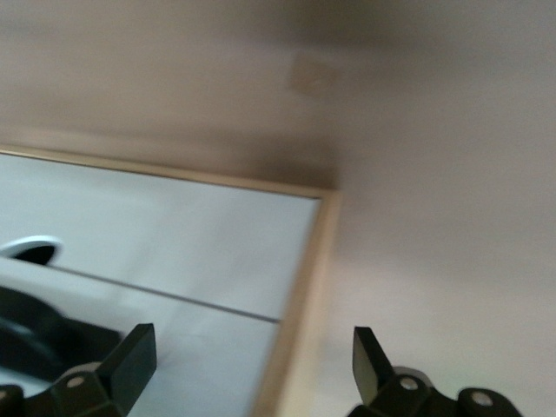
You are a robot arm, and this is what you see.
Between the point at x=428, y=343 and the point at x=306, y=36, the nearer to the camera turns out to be the point at x=306, y=36.
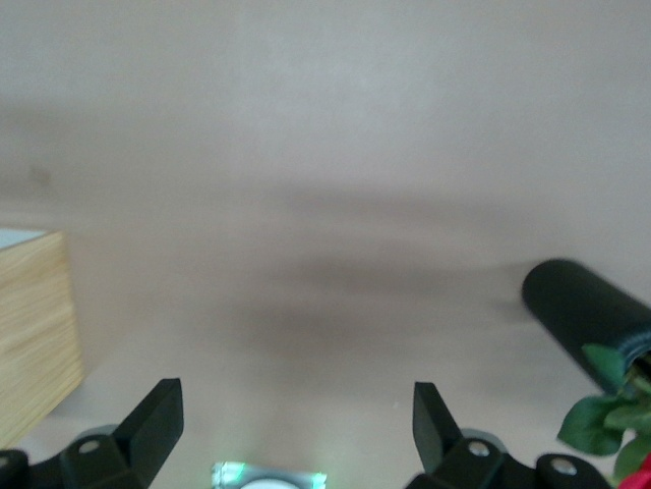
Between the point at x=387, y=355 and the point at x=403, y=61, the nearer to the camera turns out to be the point at x=403, y=61.
